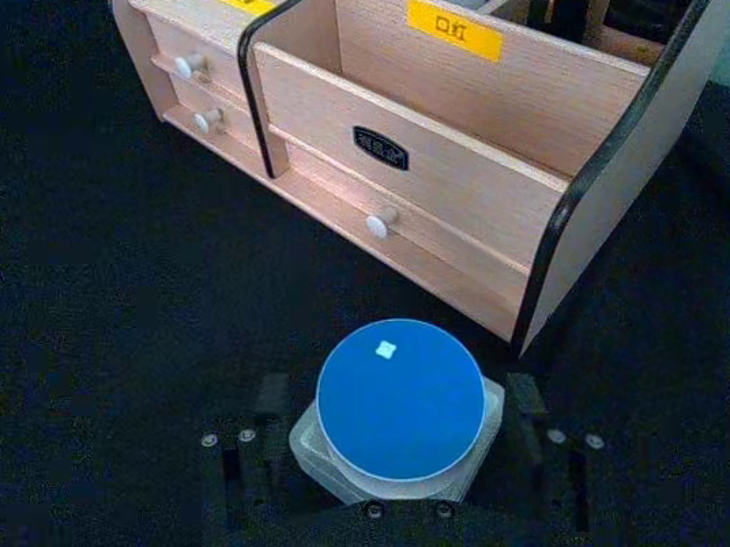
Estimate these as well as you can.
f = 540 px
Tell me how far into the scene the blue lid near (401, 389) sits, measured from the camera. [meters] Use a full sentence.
Looking through the camera, the blue lid near (401, 389) is about 0.161 m away.

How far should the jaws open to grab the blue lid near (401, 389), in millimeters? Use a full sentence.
The blue lid near (401, 389) is roughly 50 mm across.

